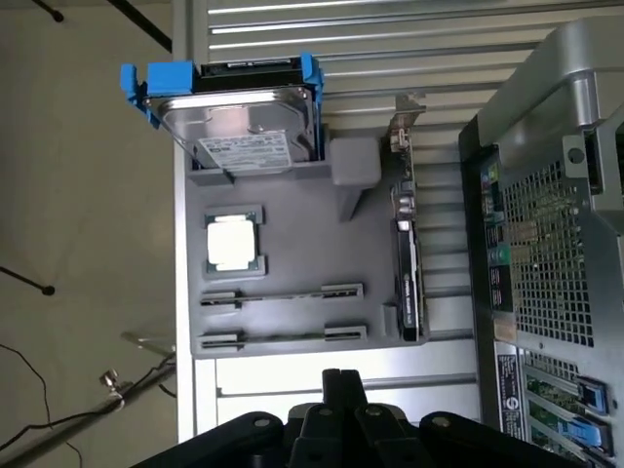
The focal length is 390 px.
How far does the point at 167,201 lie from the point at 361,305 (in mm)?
1056

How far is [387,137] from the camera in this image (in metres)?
0.306

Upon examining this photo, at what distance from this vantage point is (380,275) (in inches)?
13.88

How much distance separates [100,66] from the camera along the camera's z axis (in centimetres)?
132.2

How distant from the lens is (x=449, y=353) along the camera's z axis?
0.347m

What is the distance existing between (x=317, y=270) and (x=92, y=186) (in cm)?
119.0

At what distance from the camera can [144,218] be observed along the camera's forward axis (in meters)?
1.248

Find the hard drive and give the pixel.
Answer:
(245,117)

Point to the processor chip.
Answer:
(235, 243)

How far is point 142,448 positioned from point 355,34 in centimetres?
128.0

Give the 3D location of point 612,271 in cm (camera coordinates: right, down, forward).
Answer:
(15.3, 1.7, 19.2)

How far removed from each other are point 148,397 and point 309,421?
4.181 feet

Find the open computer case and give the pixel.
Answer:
[546, 195]

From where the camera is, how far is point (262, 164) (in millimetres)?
333

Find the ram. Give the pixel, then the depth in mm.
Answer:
(284, 337), 344 mm

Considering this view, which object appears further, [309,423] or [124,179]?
[124,179]

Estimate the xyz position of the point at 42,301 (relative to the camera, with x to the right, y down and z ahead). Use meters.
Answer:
(-0.867, 0.204, 1.224)

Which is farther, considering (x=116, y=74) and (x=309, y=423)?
(x=116, y=74)

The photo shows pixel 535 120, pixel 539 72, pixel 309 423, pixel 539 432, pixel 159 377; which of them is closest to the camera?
pixel 309 423

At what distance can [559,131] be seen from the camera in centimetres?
22.8

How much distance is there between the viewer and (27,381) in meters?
1.194

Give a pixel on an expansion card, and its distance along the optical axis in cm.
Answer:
[407, 283], 27.9 cm

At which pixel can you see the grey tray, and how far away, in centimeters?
[293, 209], 36.3 centimeters
